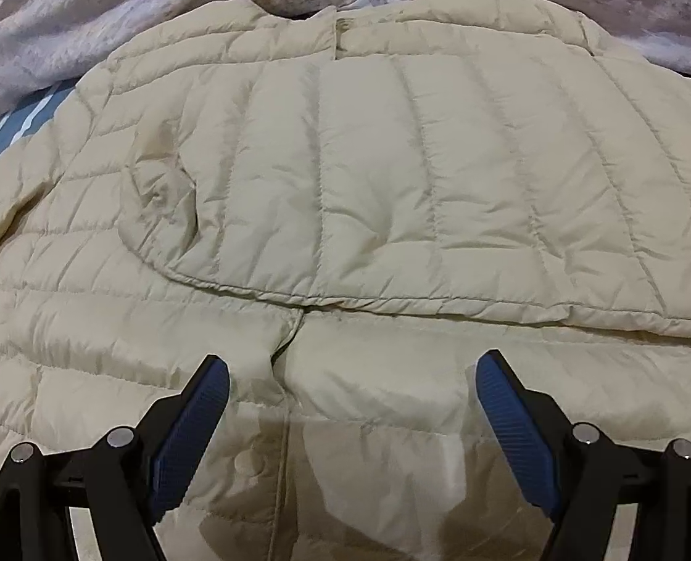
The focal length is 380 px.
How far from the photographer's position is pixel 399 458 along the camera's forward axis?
0.122 m

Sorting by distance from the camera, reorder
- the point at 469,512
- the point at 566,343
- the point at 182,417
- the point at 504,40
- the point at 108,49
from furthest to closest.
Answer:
the point at 108,49 > the point at 504,40 > the point at 566,343 > the point at 469,512 > the point at 182,417

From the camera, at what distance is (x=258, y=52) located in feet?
0.767

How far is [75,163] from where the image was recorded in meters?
0.231

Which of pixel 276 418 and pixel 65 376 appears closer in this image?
pixel 276 418

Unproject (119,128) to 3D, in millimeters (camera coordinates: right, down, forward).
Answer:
(-172, -112, 234)

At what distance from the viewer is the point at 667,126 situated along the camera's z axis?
14.2 centimetres

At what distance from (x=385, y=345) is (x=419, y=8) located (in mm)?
243

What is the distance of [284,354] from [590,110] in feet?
0.653

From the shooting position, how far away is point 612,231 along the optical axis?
0.443 ft

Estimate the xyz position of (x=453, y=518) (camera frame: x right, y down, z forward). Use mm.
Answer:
(37, 84, 110)

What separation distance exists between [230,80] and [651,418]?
0.303 m

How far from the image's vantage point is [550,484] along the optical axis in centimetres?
6.2

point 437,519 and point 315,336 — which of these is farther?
point 315,336

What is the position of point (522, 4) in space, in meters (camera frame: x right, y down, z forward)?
(0.135, -0.209, 0.210)

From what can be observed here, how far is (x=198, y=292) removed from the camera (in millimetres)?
162

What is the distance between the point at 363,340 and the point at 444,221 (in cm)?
6.0

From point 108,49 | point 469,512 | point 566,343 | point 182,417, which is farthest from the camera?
point 108,49

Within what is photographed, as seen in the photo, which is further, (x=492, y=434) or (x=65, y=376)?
(x=65, y=376)

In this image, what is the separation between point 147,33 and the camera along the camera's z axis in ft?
0.864

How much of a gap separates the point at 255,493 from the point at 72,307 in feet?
0.455

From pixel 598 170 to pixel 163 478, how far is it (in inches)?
7.91

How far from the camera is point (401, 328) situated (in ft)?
0.474
